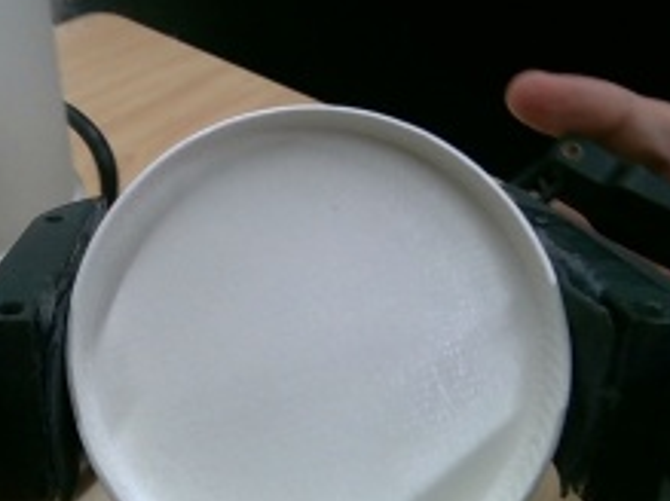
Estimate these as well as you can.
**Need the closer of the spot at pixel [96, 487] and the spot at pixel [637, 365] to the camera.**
The spot at pixel [637, 365].

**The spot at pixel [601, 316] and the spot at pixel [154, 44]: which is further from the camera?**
The spot at pixel [154, 44].

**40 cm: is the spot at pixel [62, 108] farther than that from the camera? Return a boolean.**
False

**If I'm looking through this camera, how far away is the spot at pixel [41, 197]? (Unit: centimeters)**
19.0 cm.

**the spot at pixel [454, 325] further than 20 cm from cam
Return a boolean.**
False

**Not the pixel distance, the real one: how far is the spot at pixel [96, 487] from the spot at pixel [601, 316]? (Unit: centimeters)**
22.7 cm.

